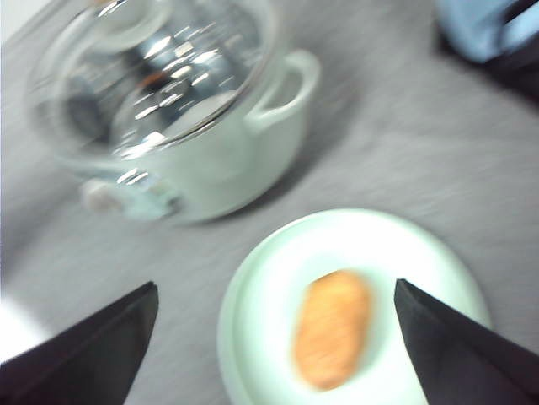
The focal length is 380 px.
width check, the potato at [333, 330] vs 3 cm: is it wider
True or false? true
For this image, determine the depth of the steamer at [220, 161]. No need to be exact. 32 cm
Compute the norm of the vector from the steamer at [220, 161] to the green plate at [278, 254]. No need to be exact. 10 cm
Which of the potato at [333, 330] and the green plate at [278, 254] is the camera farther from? the green plate
